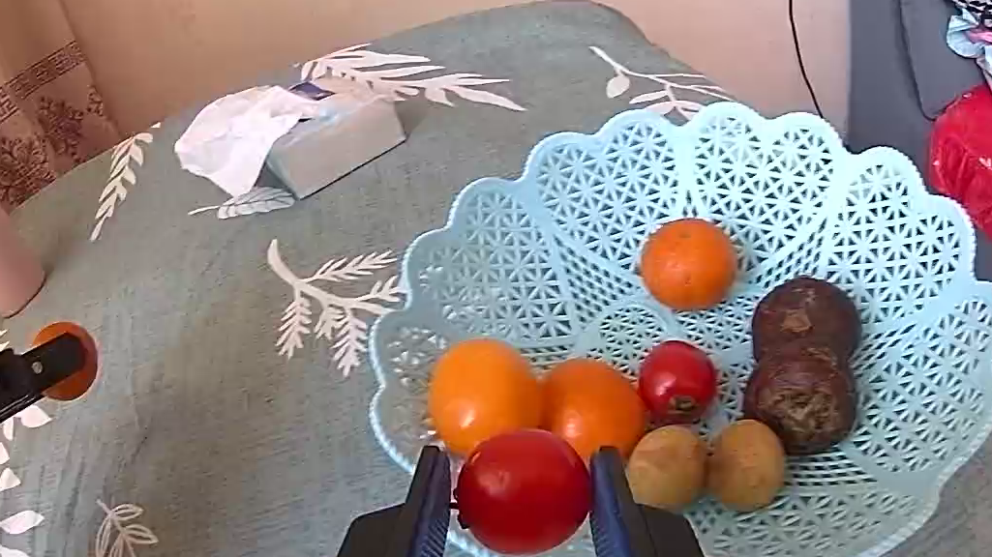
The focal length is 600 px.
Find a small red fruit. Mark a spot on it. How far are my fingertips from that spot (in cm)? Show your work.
Where the fingertips would meet: at (518, 482), depth ≈ 12.9 cm
Small red fruit: at (678, 378), depth ≈ 19.3 cm
Forward = object depth - fingertip depth = 19.3 - 12.9 = 6.4 cm
Right of the fingertips ≈ 5.4 cm
Down from the fingertips ≈ -1.6 cm
Straight-line distance = √(forward² + right² + down²) = √(6.4² + 5.4² + (-1.6)²) = 8.5 cm
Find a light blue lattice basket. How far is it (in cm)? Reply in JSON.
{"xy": [533, 261], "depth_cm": 26.2}
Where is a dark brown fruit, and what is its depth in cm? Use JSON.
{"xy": [797, 387], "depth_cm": 17.0}
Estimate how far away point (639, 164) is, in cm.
26.3
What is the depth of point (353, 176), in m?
0.389
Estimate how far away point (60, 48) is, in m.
0.803
